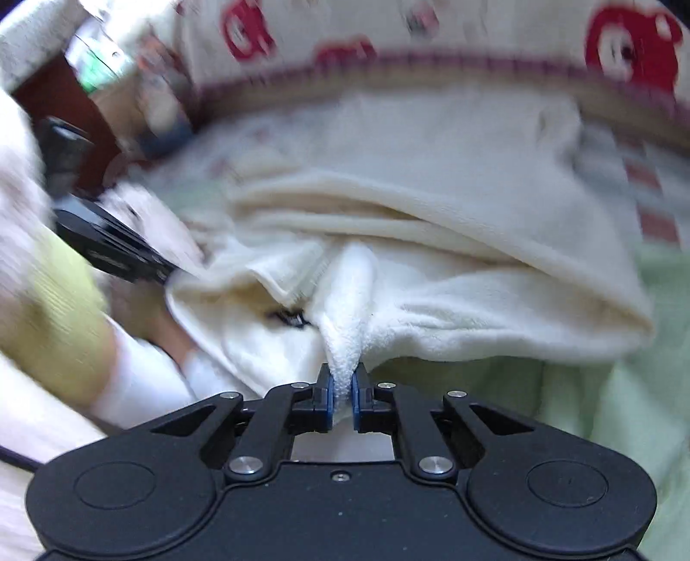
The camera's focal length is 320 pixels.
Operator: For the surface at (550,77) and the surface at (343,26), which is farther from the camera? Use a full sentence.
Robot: Checking the surface at (550,77) against the surface at (343,26), the farther from the camera turns out to be the surface at (343,26).
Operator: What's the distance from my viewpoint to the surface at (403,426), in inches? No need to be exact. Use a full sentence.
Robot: The surface at (403,426) lies at roughly 3 inches from the camera.
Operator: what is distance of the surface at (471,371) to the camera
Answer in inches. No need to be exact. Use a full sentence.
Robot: The distance from the camera to the surface at (471,371) is 8 inches.
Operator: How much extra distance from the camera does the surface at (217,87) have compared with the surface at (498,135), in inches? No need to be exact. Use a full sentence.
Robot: Taking the surface at (498,135) as the reference, the surface at (217,87) is farther away by 16 inches.
